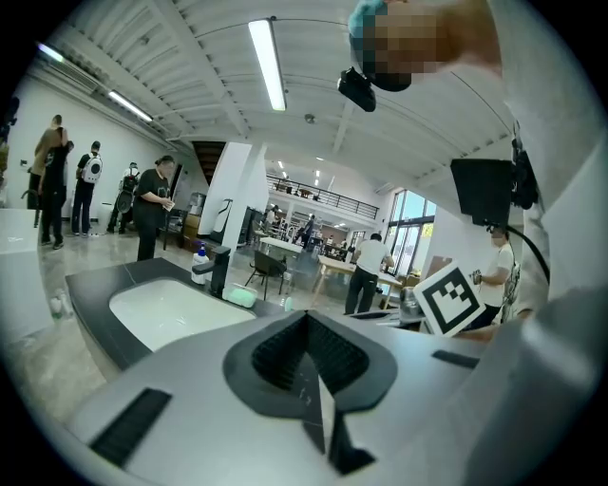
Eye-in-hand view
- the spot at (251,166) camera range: 2.49 m
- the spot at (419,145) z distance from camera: 1.59 m
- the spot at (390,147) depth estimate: 1.94 m
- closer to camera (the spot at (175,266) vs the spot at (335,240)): the spot at (175,266)
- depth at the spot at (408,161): 2.09 m
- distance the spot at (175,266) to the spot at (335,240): 4.40 m
